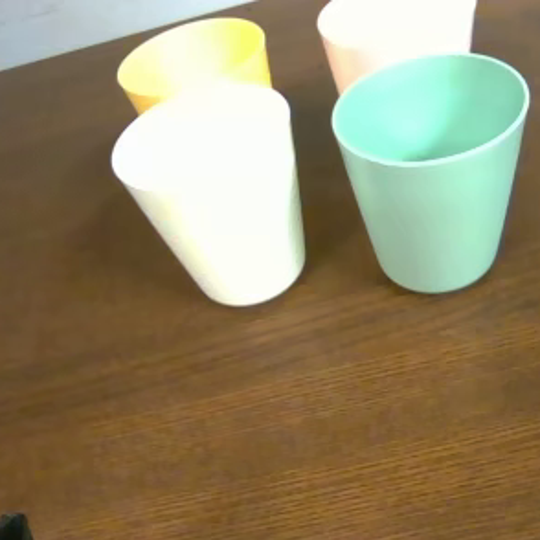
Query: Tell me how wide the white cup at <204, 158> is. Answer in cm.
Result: To fit around the white cup at <204, 158>, the fingers should spread 6.7 cm.
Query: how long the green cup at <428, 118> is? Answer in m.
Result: The length of the green cup at <428, 118> is about 0.098 m.
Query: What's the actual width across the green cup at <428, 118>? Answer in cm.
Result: A gripper closing on the green cup at <428, 118> needs an opening of about 6.5 cm.
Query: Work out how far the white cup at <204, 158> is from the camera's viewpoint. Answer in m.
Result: The white cup at <204, 158> has a depth from the camera of 0.282 m.
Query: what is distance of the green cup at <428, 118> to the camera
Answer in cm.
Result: The camera sees the green cup at <428, 118> at a depth of 27.2 cm.
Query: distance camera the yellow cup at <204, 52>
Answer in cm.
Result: The yellow cup at <204, 52> is at a depth of 32.7 cm.
